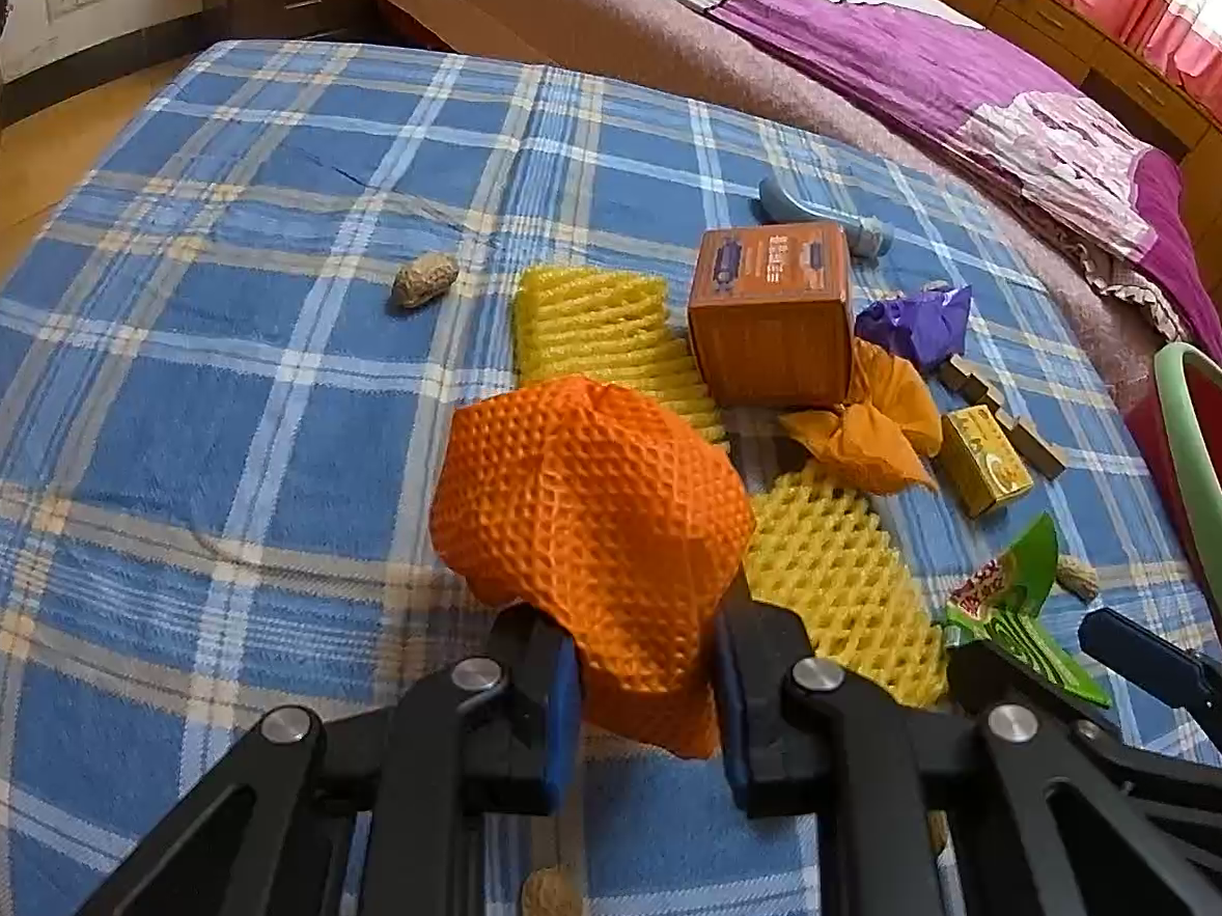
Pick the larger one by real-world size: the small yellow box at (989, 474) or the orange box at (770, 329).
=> the orange box
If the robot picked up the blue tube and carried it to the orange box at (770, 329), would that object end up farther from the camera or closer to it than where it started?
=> closer
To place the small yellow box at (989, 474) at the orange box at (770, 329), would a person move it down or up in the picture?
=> up
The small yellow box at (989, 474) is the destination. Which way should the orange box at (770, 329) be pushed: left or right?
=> right
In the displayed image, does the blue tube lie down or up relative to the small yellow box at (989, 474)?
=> up
